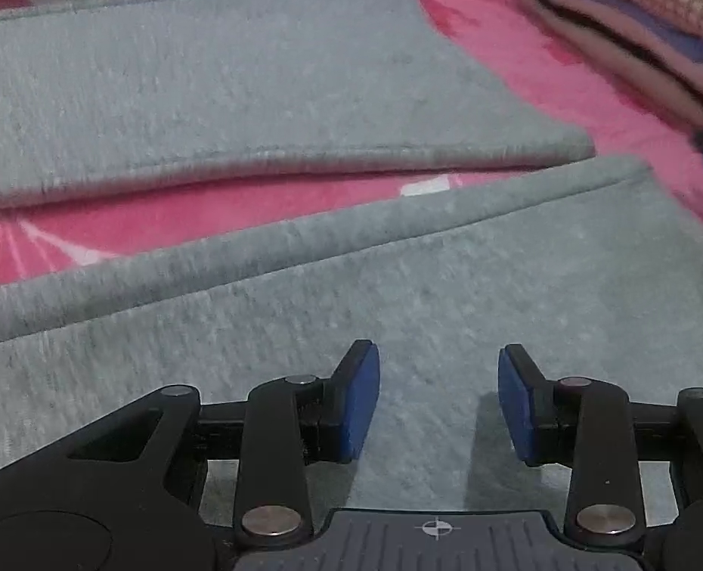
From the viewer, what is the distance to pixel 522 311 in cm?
20.4

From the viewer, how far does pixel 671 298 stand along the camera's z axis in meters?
0.227

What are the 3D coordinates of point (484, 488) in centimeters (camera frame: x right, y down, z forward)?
(3.6, 5.9, 15.0)

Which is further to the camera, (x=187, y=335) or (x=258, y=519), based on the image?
(x=187, y=335)

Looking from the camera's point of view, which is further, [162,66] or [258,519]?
[162,66]

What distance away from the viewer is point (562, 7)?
1.654 ft

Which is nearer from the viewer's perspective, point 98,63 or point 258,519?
point 258,519

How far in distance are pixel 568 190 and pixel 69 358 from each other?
0.234 meters

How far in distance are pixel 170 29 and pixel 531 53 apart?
30.3cm

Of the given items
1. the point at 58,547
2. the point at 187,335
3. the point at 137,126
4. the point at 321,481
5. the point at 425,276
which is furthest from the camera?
the point at 137,126

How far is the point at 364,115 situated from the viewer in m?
0.283

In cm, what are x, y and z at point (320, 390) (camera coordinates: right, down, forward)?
(-0.6, 2.1, 11.0)

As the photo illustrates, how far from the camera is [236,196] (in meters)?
0.227

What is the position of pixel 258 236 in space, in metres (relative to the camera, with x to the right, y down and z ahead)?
(-0.033, -0.017, 0.194)

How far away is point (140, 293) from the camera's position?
169 mm

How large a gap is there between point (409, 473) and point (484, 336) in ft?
0.201

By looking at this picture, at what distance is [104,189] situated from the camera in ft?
0.683

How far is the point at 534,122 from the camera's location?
12.28 inches

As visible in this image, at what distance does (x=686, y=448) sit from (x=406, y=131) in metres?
0.224

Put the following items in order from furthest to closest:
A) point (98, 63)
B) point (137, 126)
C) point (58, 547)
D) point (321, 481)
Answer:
1. point (98, 63)
2. point (137, 126)
3. point (321, 481)
4. point (58, 547)

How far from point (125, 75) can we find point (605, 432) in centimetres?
28.0

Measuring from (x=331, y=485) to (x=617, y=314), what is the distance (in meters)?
0.140

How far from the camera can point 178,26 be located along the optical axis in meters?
0.323
